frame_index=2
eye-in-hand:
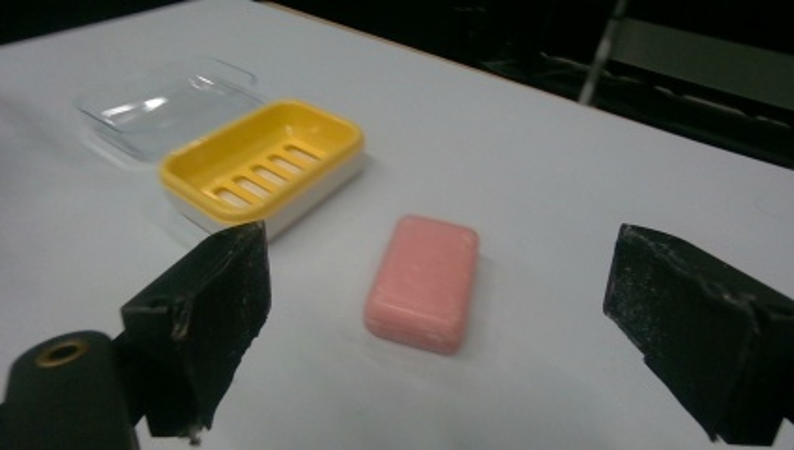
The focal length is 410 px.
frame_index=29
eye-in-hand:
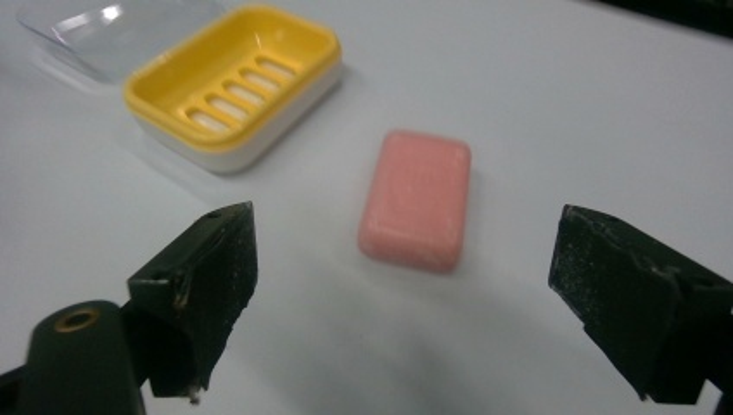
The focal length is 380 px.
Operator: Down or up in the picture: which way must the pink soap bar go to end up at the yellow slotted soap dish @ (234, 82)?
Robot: Up.
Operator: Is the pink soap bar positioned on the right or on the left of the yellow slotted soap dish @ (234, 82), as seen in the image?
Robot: Right.
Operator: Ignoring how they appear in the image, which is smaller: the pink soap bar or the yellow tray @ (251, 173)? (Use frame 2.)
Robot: The pink soap bar.
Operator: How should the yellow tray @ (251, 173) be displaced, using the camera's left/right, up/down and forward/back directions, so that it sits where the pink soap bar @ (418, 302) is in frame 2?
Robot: Right: 12 cm / down: 8 cm / back: 10 cm.
